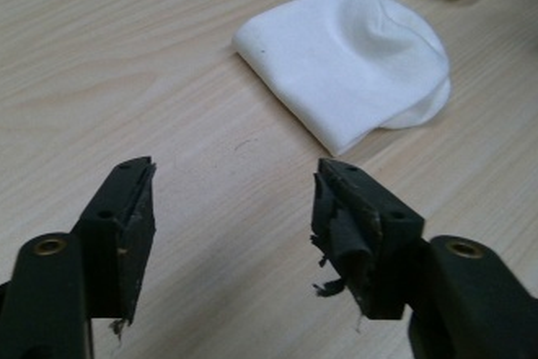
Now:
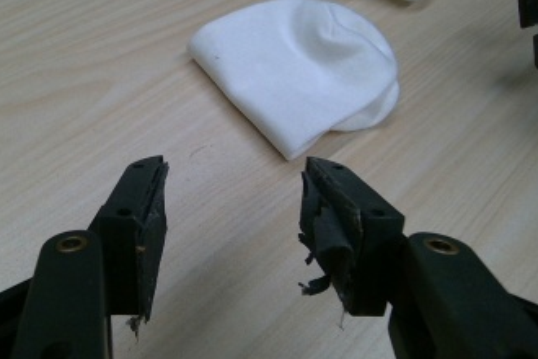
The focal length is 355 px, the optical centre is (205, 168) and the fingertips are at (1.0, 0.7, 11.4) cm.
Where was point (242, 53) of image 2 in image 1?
[288, 47]
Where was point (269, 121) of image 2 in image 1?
[315, 116]
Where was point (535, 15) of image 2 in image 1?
out of view
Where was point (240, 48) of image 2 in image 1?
[286, 42]
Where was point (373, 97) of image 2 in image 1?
[423, 94]
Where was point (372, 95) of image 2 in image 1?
[422, 92]
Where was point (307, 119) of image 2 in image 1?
[354, 116]
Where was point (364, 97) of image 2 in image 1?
[413, 94]
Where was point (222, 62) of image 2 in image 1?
[267, 56]
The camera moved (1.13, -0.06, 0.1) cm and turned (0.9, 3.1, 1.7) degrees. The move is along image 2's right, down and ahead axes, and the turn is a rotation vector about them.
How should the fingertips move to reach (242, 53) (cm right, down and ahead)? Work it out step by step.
In image 1: (288, 47)
Lens distortion: small
Corrected for the turn = (288, 47) rotated by (-0.9, -3.1, -1.7) degrees = (264, 52)
Parallax in x = 264 - 242 = 22 px
Pixels from centre = 264 - 205 = 59 px
Depth = (focal length · move right - pixels from centre · move ahead) / parallax = (355 · 1.13 - 59 · 0.1) / 22 = (401.15 - 5.9) / 22 = 395.25 / 22 = 18.0 cm
Right of the camera = (x - centre x) · depth / focal length = (242 - 205) · 18.0 / 355 = 1.9 cm
Down from the camera = (y - centre y) · depth / focal length = (53 - 168) · 18.0 / 355 = -5.8 cm
Offset = (right, down, depth) - fingertips = (1.9, -5.8, 18.0) - (1.0, 0.7, 11.4) = (0.9, -6.5, 6.6) cm
Is that point where the fingertips would close? no
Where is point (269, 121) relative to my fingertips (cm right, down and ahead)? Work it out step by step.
In image 1: (315, 116)
Lens distortion: small
Corrected for the turn = (315, 116) rotated by (-0.9, -3.1, -1.7) degrees = (293, 120)
Parallax in x = 293 - 269 = 24 px
Pixels from centre = 293 - 205 = 88 px
Depth = (focal length · move right - pixels from centre · move ahead) / parallax = (355 · 1.13 - 88 · 0.1) / 24 = (401.15 - 8.8) / 24 = 392.35 / 24 = 16.3 cm
Right of the camera = (x - centre x) · depth / focal length = (269 - 205) · 16.3 / 355 = 2.9 cm
Down from the camera = (y - centre y) · depth / focal length = (121 - 168) · 16.3 / 355 = -2.2 cm
Offset = (right, down, depth) - fingertips = (2.9, -2.2, 16.3) - (1.0, 0.7, 11.4) = (1.9, -2.9, 4.9) cm
Is that point where the fingertips would close? no
